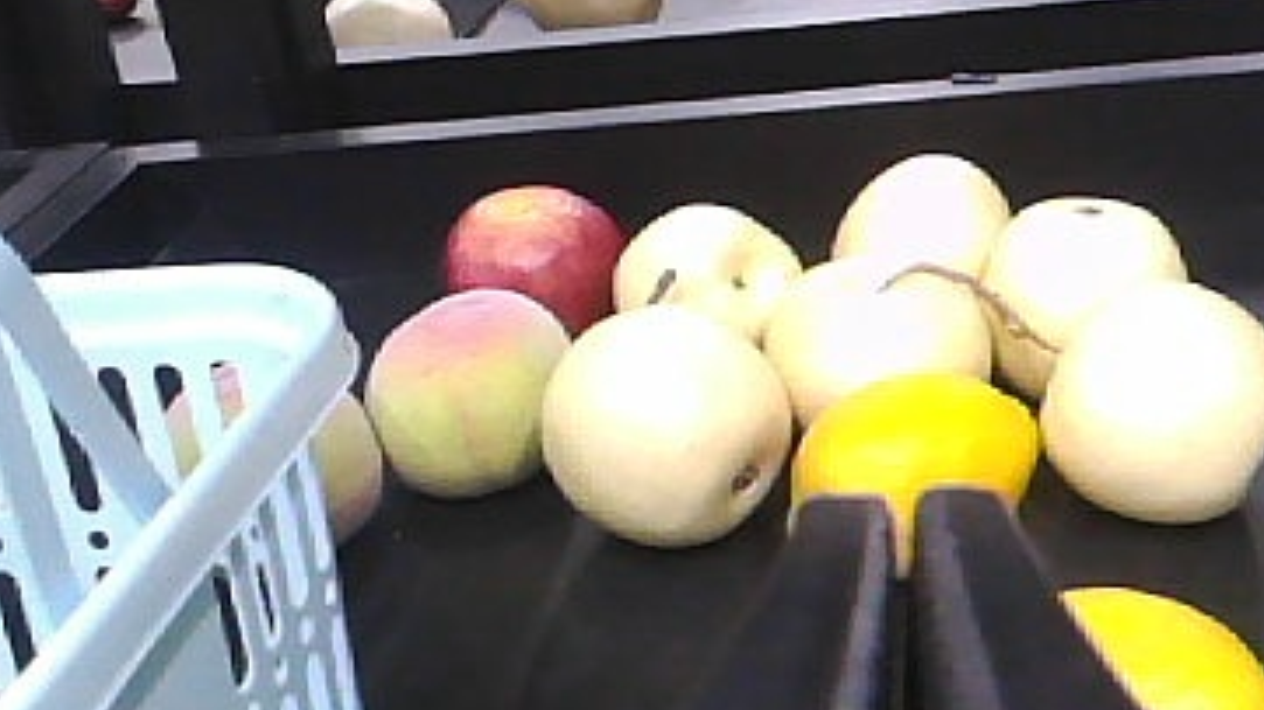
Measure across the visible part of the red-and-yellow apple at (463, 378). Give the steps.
True size: about 7.8 cm
Edge pixels: (436, 493), (484, 289)
Size in the image = sqrt((484 - 436)^2 + (493 - 289)^2) = 210 px
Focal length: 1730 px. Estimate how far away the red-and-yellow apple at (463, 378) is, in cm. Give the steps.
Distance from the camera = focal length * true size / size in the image = 1730 * 7.8 / 210 = 64.3 cm
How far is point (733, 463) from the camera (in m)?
0.585
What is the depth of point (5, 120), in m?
0.859
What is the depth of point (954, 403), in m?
0.569
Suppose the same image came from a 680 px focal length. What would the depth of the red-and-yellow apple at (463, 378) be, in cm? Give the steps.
Distance from the camera = focal length * true size / size in the image = 680 * 7.8 / 210 = 25.3 cm
